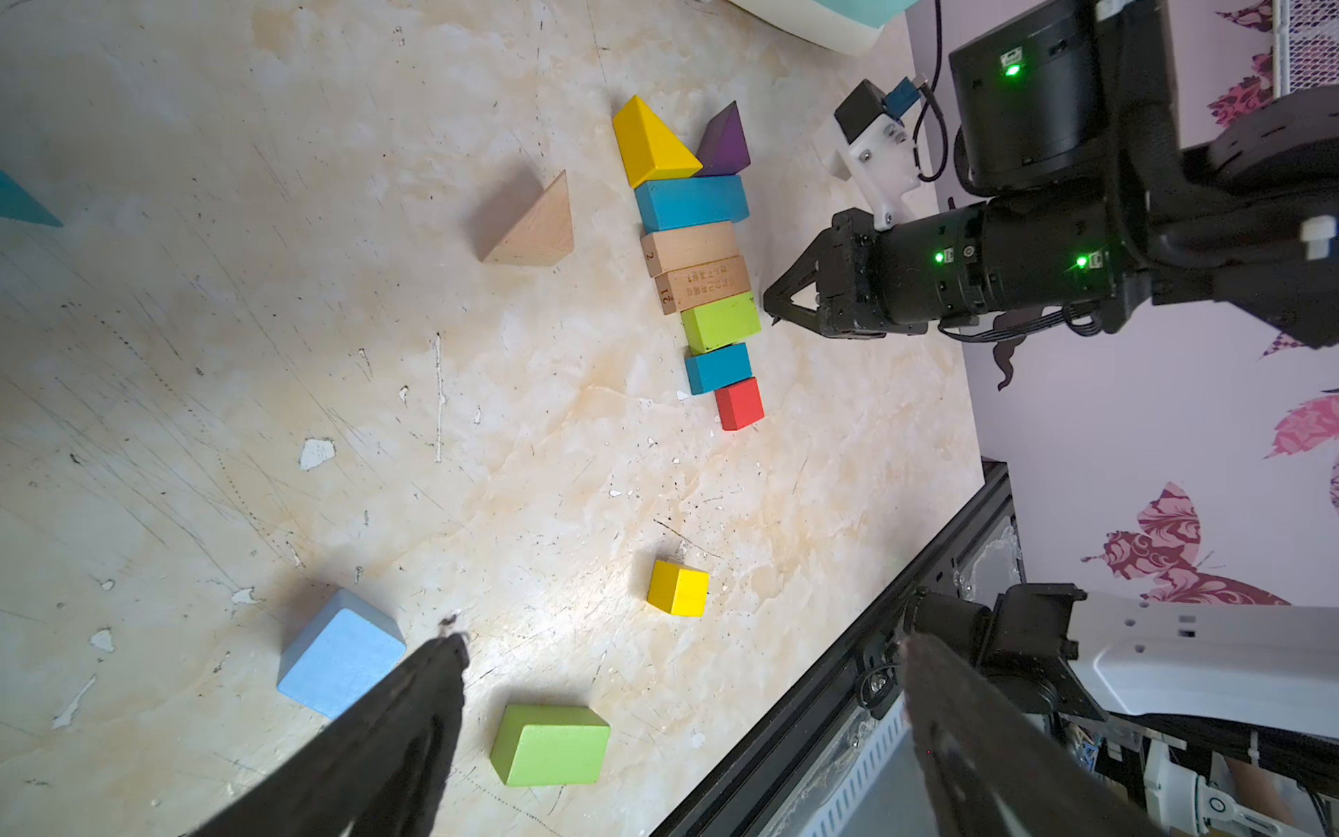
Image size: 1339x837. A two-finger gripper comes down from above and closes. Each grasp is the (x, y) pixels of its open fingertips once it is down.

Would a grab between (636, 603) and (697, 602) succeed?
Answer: Yes

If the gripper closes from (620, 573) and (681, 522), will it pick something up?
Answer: No

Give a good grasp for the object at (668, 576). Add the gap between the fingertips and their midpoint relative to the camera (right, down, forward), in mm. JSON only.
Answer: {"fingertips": [[639, 613], [696, 557]], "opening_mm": 51, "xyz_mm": [-2, 108, 295]}

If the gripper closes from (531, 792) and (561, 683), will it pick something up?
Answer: Yes

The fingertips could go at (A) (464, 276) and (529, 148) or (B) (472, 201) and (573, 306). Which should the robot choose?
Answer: B

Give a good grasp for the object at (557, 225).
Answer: [[501, 203], [571, 278]]

